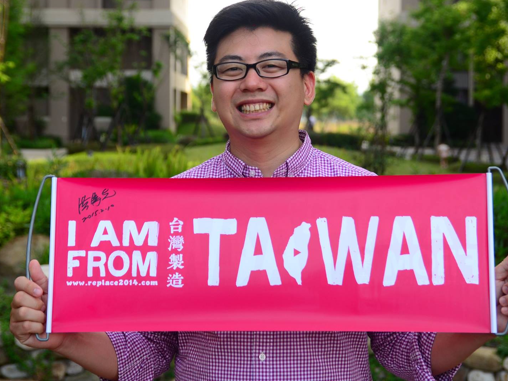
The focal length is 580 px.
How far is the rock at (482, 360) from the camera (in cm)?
434.0
